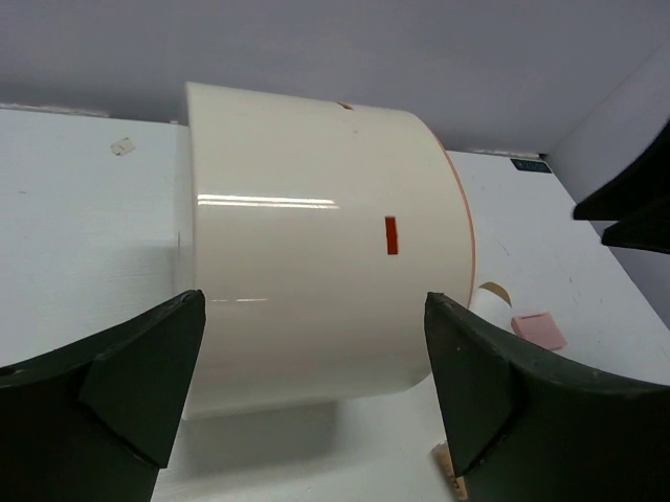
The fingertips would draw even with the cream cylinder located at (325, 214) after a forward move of 3.0 in.
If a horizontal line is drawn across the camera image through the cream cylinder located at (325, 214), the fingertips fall below it.
